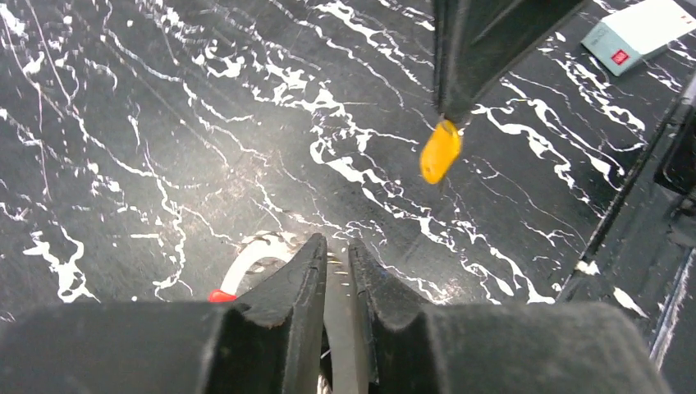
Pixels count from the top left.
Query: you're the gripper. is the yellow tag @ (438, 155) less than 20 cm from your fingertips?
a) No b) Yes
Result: b
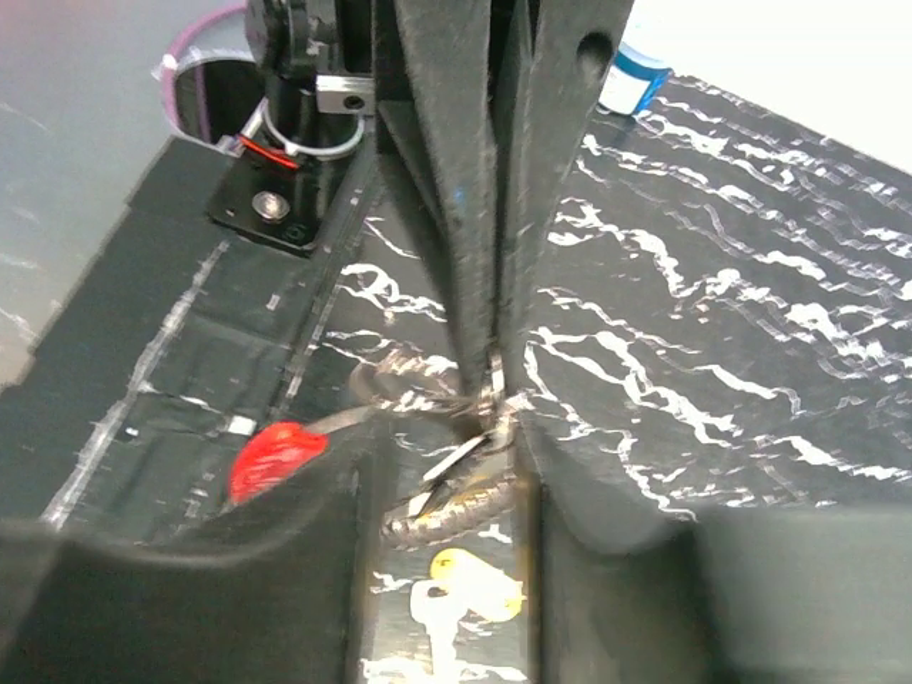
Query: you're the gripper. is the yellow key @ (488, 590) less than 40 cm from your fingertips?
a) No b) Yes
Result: b
